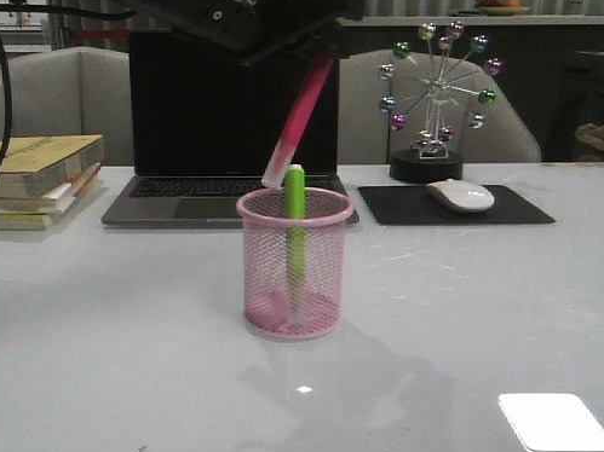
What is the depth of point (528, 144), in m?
1.006
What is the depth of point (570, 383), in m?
0.410
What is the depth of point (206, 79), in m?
0.854
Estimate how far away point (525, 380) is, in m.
0.413
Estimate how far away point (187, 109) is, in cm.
86.7
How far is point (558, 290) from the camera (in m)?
0.544
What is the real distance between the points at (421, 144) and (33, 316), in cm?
61.6
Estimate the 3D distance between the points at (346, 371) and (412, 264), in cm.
21.4
